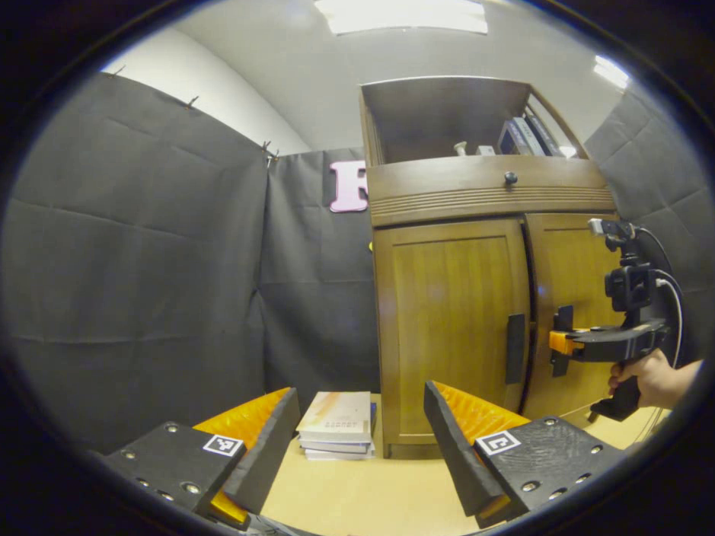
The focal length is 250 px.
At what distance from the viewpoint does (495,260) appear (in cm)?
39.1

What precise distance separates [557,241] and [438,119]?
67.6cm

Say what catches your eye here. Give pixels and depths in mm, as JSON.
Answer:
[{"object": "small knob", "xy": [510, 177], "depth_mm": 380}, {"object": "wooden shoe cabinet", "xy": [482, 189], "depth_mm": 409}]

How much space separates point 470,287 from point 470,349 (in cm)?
13.0

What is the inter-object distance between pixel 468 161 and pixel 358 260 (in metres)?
0.769

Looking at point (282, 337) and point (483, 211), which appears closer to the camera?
point (483, 211)

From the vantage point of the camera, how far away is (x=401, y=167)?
0.473 m

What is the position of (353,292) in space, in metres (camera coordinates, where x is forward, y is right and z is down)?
(1.108, -0.018, 0.129)

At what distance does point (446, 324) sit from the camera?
1.331ft

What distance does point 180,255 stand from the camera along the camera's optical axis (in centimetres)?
76.7

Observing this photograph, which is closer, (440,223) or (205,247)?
(440,223)

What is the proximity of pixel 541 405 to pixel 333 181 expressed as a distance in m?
1.347

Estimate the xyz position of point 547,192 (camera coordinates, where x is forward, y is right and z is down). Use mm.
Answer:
(363, 386, -177)

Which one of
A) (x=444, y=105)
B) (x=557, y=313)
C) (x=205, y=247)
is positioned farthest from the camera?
(x=205, y=247)

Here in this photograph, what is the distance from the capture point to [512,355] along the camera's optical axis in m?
0.338

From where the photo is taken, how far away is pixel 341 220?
117.1 cm

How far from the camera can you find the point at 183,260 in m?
0.779

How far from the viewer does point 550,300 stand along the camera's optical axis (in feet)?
1.113
